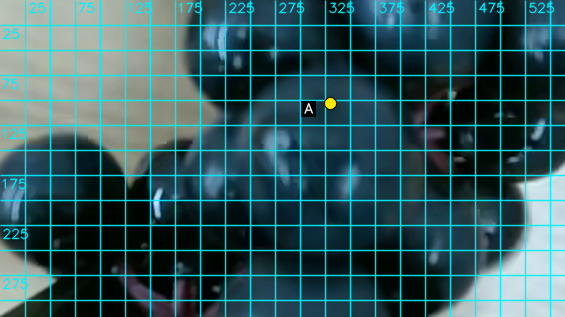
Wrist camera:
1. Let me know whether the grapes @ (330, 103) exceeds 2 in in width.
No
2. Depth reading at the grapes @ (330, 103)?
3.3 in
